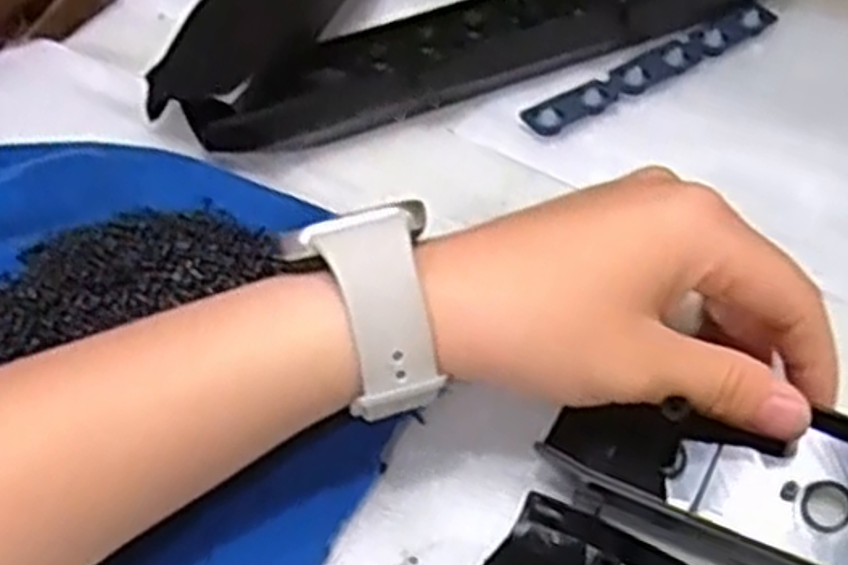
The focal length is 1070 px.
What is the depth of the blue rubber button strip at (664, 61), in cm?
44.3
